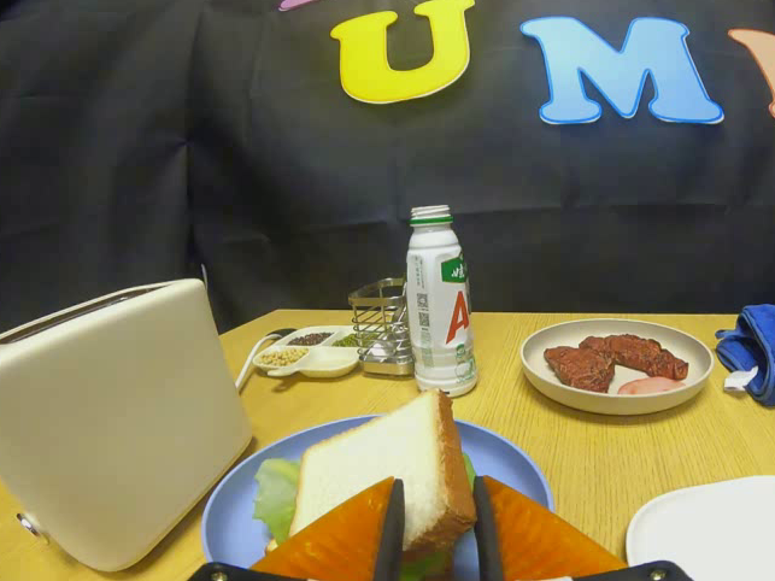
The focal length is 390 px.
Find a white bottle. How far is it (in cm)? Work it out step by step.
Position in the image: (433, 260)
Endpoints: (408, 304), (467, 298)
Size in the image = √((467 - 408)² + (304 - 298)²) = 59 px
Physical size ≈ 5.4 cm
Distance from the camera = focal length × physical size / size in the image = 390 × 5.4 / 59 = 35.7 cm
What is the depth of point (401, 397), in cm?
38.2
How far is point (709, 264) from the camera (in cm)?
55.8
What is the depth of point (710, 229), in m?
0.539
